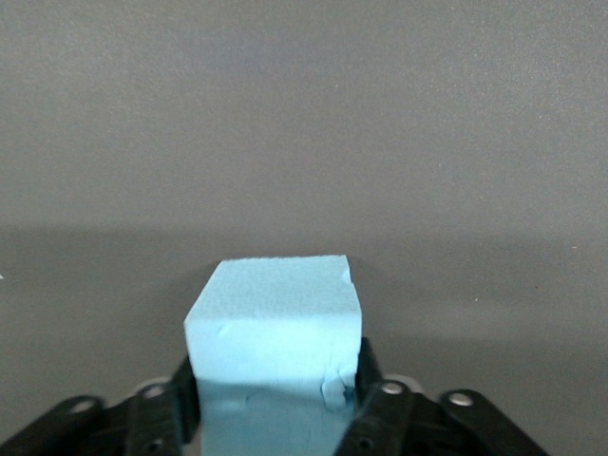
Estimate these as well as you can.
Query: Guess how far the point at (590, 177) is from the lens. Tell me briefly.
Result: 17 centimetres from the camera.
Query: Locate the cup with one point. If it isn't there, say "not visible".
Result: not visible
